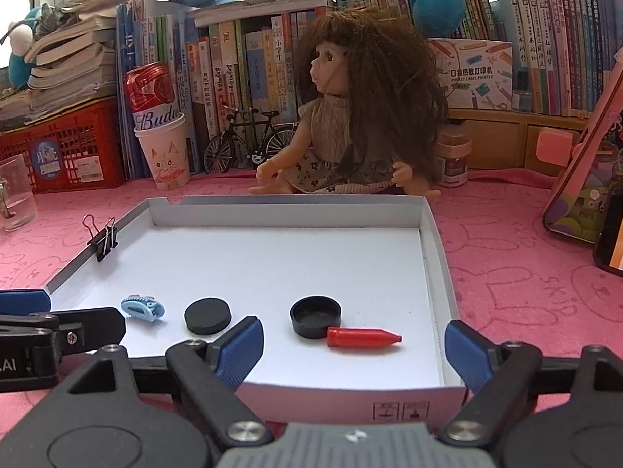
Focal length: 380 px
(1) Can I get the width of the open black lid in m? Answer in JSON.
Solution: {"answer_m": 0.034}
(2) camera to the red cap distance pls
Give it in m. Answer in JSON.
Solution: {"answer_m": 0.222}
